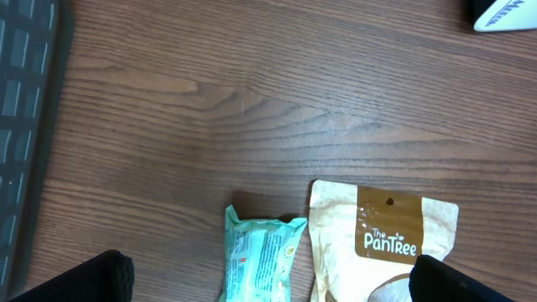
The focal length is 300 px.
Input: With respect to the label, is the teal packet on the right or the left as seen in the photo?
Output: left
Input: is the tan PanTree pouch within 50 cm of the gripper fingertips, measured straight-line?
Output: yep
